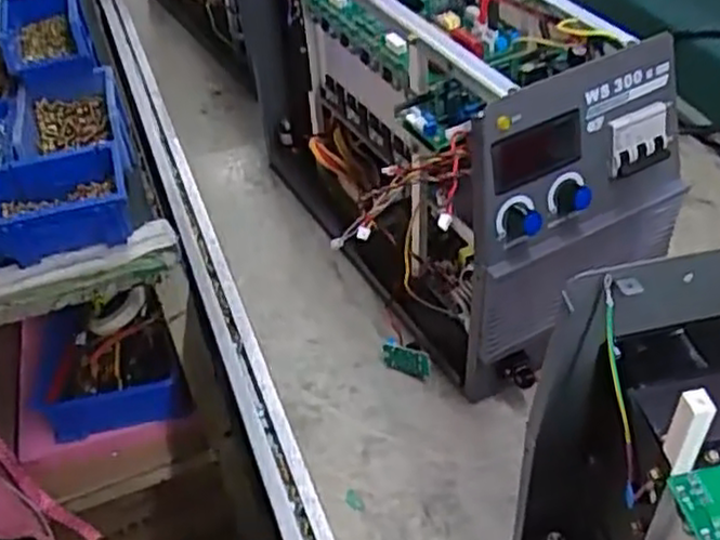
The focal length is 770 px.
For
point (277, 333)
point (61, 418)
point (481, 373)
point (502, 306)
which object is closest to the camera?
point (502, 306)

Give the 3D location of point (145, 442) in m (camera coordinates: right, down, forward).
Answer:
(-0.307, 0.246, 1.100)

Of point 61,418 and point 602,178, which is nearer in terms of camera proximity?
point 602,178

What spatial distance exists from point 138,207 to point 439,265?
37.1 cm

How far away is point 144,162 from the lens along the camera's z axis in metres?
0.98

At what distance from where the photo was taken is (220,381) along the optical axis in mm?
1023

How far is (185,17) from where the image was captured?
126.0cm

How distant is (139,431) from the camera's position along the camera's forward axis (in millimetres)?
1090

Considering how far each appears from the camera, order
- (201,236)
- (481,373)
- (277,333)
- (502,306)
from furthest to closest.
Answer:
1. (201,236)
2. (277,333)
3. (481,373)
4. (502,306)

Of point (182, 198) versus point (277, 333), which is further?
point (182, 198)

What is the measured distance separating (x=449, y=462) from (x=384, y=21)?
0.40 m

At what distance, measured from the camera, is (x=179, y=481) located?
130.1 centimetres

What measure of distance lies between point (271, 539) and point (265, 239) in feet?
2.17

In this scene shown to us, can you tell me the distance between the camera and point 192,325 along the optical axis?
93.6 cm

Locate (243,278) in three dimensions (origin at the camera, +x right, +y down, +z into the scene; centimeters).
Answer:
(-13.1, 1.0, 86.1)

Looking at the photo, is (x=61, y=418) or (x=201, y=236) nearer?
(x=201, y=236)

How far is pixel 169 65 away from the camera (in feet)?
3.97

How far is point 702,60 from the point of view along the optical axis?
42.10 inches

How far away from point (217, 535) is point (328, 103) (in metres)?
0.82

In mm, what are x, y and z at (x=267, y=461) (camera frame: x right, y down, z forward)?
(-83, 174, 697)

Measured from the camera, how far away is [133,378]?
3.759 feet

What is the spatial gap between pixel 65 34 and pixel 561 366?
2.829 feet

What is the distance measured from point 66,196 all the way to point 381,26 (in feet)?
1.39
